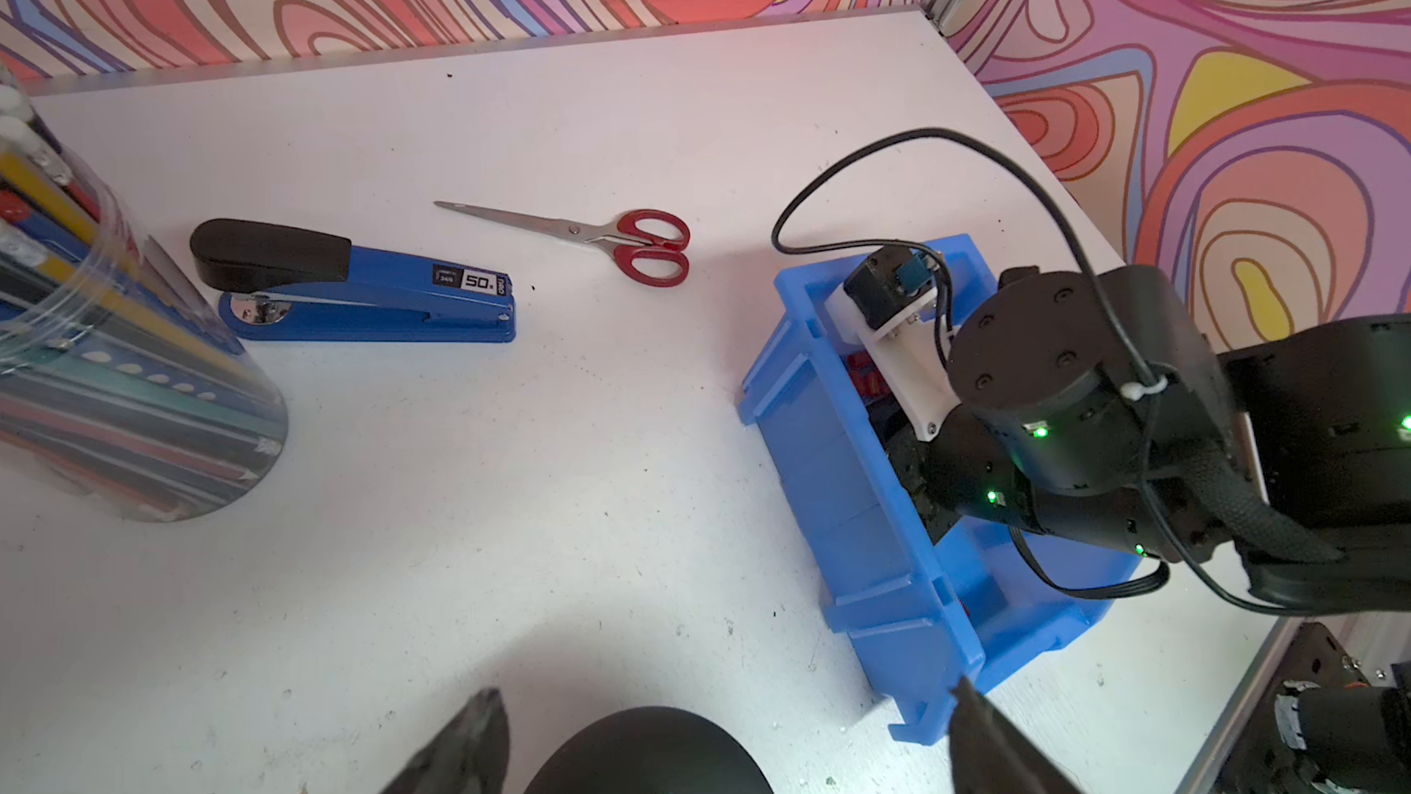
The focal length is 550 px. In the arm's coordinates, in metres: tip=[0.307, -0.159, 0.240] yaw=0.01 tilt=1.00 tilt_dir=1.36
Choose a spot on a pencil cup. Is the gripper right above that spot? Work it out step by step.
Pencil cup: pixel (95, 379)
Spot straight below the gripper: (601, 722)
Gap right in the picture: about -0.185 m
Gap up in the picture: about 0.097 m
Picture right, in the arm's axes = (cos(yaw), sin(yaw)) = (cos(0.01), sin(0.01)) = (1.000, 0.010)
Picture up, in the arm's axes = (-sin(yaw), cos(yaw)) = (-0.010, 1.000)
Move = gap right * picture right + gap up * picture up = -0.185 * (1.000, 0.010) + 0.097 * (-0.010, 1.000) = (-0.186, 0.095) m
New position = tip + move = (0.307, -0.159) + (-0.186, 0.095) = (0.121, -0.064) m
Length of the move = sqrt((-0.186)^2 + 0.095^2) = 0.209 m
Lined up (within 0.02 m)? 0.209 >= 0.02, so no
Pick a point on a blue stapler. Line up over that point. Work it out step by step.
Blue stapler: pixel (304, 285)
Spot straight below the gripper: (601, 722)
Gap right in the picture: about -0.171 m
Gap up in the picture: about 0.190 m
Picture right, in the arm's axes = (cos(yaw), sin(yaw)) = (cos(0.01), sin(0.01)) = (1.000, 0.010)
Picture up, in the arm's axes = (-sin(yaw), cos(yaw)) = (-0.010, 1.000)
Move = gap right * picture right + gap up * picture up = -0.171 * (1.000, 0.010) + 0.190 * (-0.010, 1.000) = (-0.173, 0.188) m
New position = tip + move = (0.307, -0.159) + (-0.173, 0.188) = (0.134, 0.029) m
Length of the move = sqrt((-0.173)^2 + 0.188^2) = 0.255 m
Lined up already (within 0.02 m)? 0.255 >= 0.02, so no
